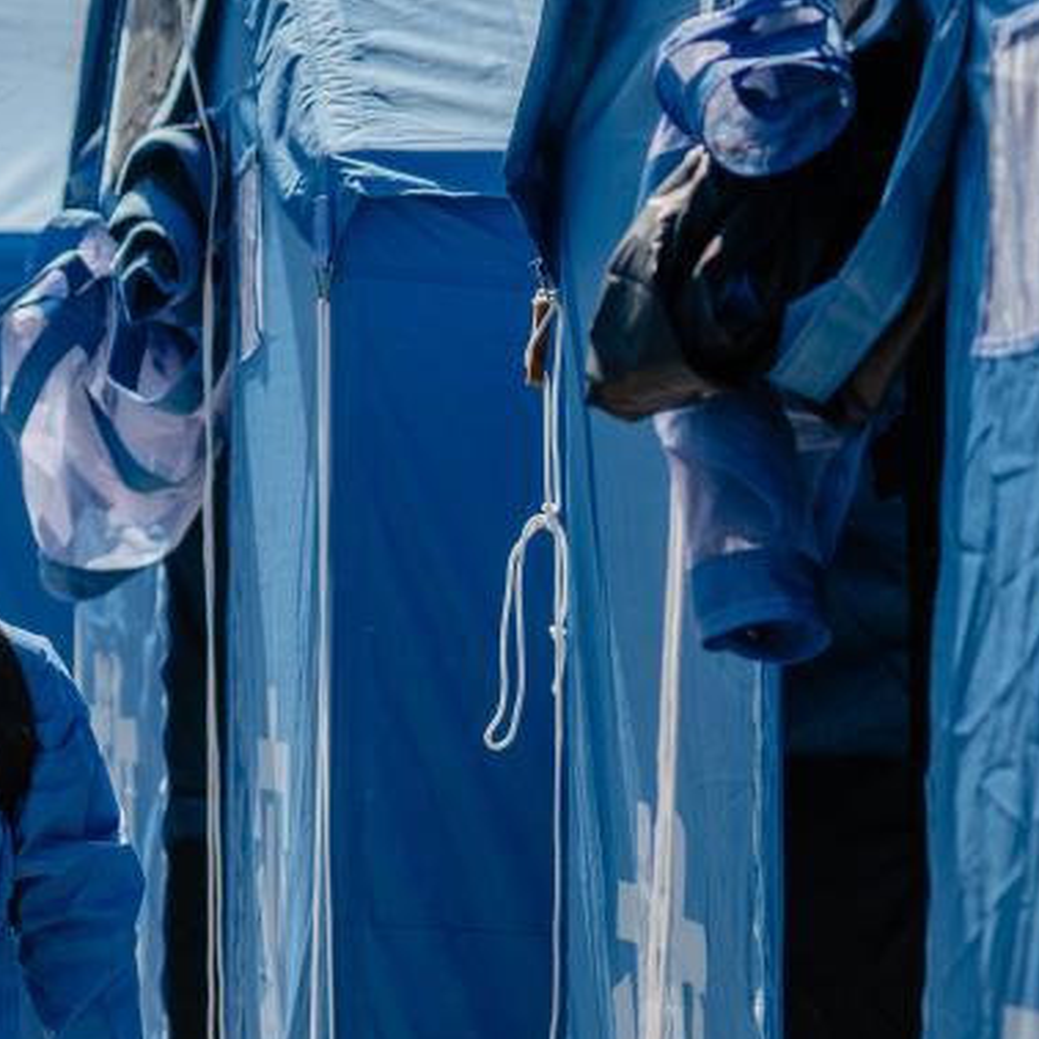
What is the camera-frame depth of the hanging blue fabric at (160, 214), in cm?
602.3
